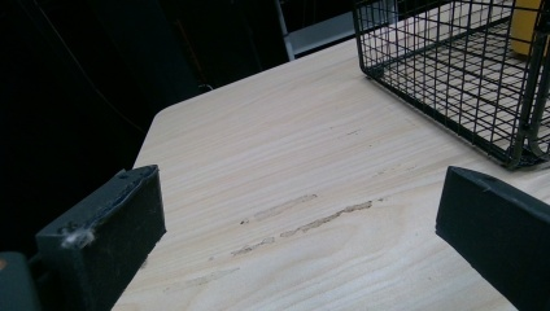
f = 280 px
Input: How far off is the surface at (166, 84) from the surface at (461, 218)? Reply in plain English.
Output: The real-world distance between the surface at (461, 218) and the surface at (166, 84) is approximately 1.657 meters.
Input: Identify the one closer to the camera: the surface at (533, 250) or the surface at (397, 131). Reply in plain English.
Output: In the comparison between the surface at (533, 250) and the surface at (397, 131), the closer to the camera is the surface at (533, 250).
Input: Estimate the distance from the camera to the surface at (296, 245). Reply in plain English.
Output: The surface at (296, 245) lies at roughly 0.173 meters from the camera.
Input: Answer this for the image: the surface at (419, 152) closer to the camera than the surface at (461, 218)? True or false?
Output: False
